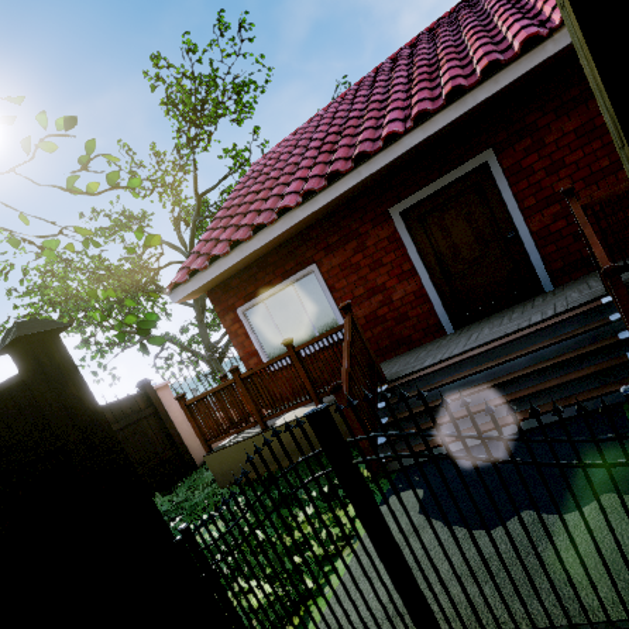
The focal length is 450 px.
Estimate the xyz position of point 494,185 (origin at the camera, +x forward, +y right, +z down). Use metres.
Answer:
(6.63, 2.66, -1.89)

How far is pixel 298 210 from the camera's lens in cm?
746

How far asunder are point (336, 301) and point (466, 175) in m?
2.95

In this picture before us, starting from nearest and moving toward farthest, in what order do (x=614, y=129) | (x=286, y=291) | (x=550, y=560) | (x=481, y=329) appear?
(x=614, y=129)
(x=550, y=560)
(x=481, y=329)
(x=286, y=291)

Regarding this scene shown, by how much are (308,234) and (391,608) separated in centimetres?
638

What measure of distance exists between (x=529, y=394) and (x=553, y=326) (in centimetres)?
86

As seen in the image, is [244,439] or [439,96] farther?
[244,439]

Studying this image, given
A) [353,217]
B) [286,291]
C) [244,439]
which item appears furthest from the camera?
[286,291]

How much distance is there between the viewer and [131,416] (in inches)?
388

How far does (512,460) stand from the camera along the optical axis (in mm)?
1797

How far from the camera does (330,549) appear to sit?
388cm

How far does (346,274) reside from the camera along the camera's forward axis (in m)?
7.96

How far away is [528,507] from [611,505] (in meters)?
0.57

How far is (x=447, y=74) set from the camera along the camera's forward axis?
665cm

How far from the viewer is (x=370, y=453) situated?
4.82m

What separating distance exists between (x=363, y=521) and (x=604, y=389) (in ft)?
9.42

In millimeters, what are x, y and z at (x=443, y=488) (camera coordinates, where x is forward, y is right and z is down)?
(3815, 1157, 1567)

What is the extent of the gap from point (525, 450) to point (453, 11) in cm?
1076

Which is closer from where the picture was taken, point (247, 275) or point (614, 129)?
point (614, 129)

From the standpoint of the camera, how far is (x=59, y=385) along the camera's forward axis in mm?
2837

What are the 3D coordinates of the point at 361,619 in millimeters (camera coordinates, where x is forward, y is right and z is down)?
(2350, 260, 1711)

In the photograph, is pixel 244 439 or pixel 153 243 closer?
pixel 153 243

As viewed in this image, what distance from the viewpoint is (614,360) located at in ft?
12.8
